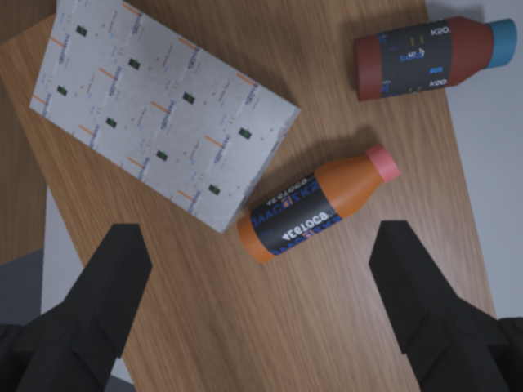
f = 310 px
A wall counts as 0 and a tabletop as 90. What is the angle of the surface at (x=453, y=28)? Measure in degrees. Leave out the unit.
59
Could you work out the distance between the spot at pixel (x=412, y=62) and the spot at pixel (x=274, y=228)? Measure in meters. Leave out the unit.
0.155
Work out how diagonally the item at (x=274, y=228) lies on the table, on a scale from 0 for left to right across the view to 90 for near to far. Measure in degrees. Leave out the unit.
35
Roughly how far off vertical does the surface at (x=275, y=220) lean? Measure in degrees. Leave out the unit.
71
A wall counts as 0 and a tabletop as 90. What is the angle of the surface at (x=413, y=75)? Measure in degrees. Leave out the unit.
56
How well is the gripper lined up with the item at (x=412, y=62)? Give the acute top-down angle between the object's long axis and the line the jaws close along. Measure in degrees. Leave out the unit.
8
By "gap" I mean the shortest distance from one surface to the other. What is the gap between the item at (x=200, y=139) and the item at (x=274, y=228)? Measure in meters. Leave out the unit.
0.005
